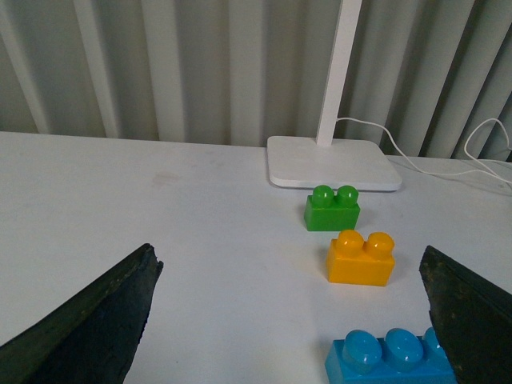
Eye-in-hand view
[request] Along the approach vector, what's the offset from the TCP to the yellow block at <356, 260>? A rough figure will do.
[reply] roughly 0.17 metres
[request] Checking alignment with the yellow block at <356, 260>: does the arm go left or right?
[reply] right
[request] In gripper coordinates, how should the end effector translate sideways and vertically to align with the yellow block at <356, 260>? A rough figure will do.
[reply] 0.09 metres right, 0.15 metres down
